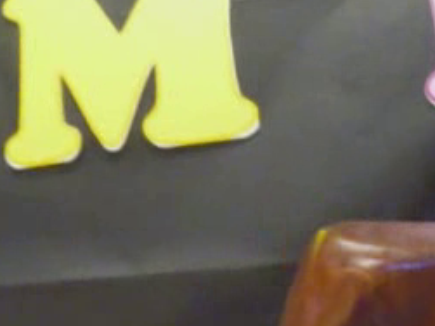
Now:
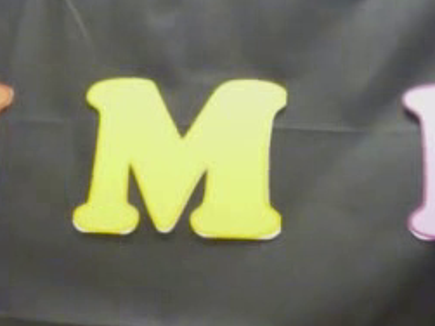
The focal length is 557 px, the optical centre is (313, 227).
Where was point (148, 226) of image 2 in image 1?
[94, 147]
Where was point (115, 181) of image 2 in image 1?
[47, 100]
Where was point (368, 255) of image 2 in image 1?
[377, 140]
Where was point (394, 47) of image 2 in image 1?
out of view
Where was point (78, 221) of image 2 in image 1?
[12, 156]
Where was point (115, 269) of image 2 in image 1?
[66, 209]
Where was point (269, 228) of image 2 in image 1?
[244, 123]
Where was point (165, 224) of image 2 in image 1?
[114, 141]
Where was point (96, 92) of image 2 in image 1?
[12, 3]
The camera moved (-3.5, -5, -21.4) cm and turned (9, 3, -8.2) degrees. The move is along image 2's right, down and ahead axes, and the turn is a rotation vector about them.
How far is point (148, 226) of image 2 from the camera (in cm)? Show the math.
Match in image 1: (94, 147)
Lens distortion: too large to triangulate
Depth ≈ 89.5 cm
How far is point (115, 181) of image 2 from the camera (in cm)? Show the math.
Match in image 1: (47, 100)
Lens distortion: too large to triangulate
Depth ≈ 89.1 cm
